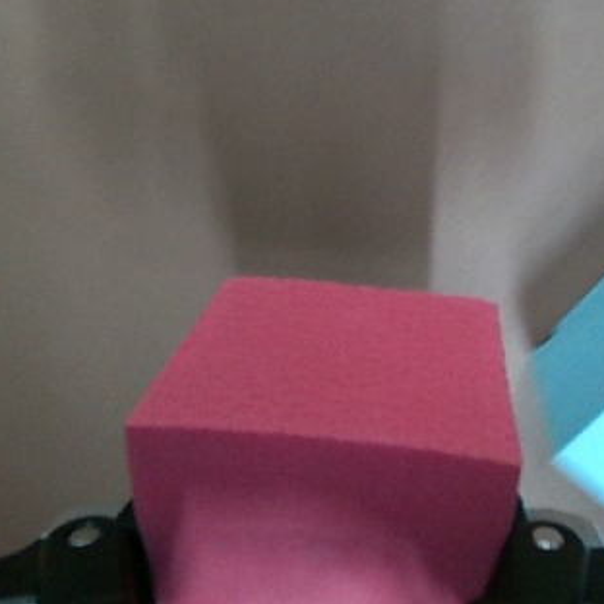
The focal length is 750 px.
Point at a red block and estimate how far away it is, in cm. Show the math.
Location: (324, 444)
Edge pixels: (132, 472), (517, 472)
Size in the image = 517 − 132 = 385 px
True size ≈ 5.7 cm
Depth = focal length × true size / size in the image = 750 × 5.7 / 385 = 11.1 cm
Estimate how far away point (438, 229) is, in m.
0.24
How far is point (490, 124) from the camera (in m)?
0.23
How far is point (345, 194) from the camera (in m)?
0.23
